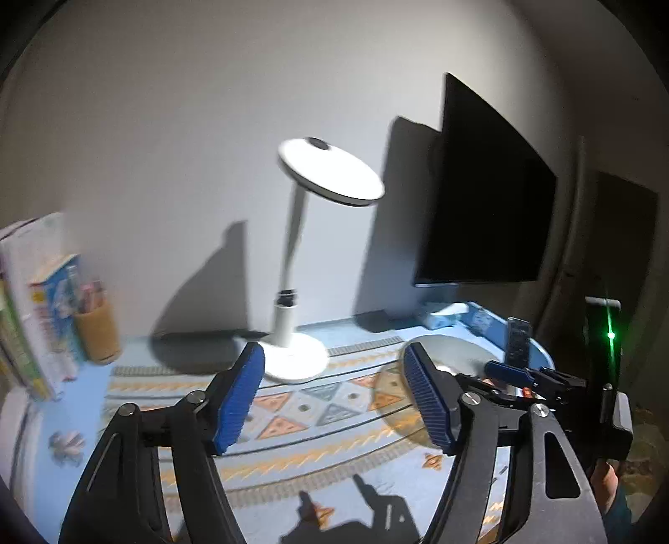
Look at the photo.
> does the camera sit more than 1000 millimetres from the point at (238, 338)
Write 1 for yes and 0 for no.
0
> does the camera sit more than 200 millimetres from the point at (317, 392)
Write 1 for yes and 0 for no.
1
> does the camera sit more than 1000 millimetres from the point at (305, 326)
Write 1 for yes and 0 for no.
0
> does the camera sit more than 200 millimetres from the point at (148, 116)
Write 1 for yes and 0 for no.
1
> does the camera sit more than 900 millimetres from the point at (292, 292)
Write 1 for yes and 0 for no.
0
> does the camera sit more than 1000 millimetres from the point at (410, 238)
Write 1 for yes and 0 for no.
0
